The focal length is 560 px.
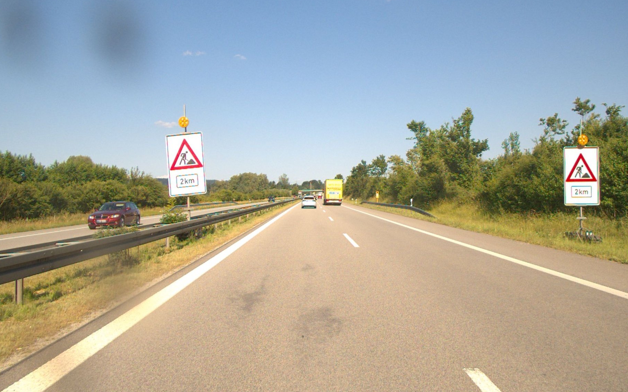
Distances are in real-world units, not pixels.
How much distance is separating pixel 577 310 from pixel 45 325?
21.9 ft

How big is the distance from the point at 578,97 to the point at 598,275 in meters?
26.9

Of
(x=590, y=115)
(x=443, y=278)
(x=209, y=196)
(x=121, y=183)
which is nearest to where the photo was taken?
(x=443, y=278)

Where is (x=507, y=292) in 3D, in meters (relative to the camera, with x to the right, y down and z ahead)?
(3.03, 1.43, 8.68)

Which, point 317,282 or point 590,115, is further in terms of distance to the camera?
point 590,115

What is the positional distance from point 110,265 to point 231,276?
3.04m

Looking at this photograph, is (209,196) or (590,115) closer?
(209,196)

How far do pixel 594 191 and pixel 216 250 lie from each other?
44.7 ft

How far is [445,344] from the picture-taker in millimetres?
5675

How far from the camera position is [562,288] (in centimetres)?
926

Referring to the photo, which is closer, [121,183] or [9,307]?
[9,307]

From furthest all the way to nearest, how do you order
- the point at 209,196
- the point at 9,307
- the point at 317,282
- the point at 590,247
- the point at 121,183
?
the point at 121,183 > the point at 209,196 > the point at 590,247 > the point at 317,282 > the point at 9,307

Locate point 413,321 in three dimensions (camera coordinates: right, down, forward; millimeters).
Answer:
(1204, 1451, 6732)

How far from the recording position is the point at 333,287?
9120mm

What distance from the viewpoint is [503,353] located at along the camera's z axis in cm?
546

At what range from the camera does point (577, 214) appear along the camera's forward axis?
24.3m

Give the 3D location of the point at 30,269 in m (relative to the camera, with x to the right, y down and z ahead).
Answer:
(-3.62, 0.90, 7.17)

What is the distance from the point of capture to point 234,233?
69.1ft

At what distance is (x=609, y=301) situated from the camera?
26.4ft

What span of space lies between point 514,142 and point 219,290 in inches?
1672

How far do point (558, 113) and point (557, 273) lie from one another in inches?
1251

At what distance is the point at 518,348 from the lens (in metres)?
5.61

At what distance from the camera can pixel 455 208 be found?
45577 millimetres
